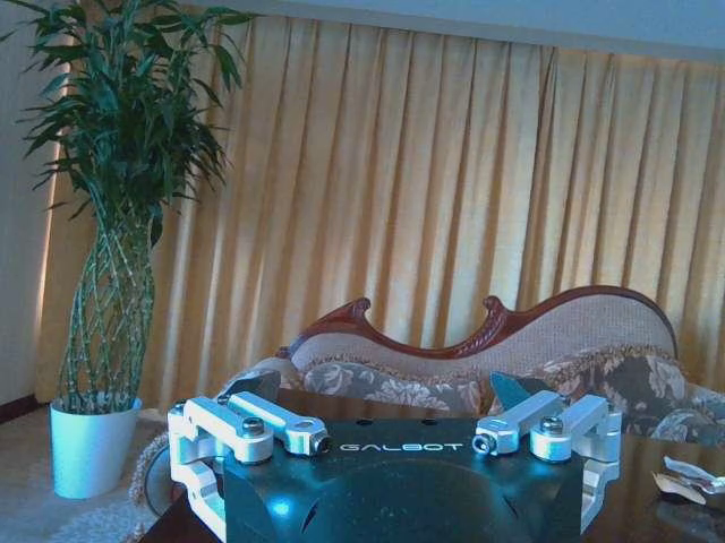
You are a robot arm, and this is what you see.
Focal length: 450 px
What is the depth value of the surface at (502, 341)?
1.929 metres
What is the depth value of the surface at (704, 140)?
2.444 metres
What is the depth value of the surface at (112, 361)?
1.929 metres
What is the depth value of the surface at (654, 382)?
1.617 metres
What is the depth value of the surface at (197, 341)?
2.489 metres
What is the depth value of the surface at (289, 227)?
2.482 metres
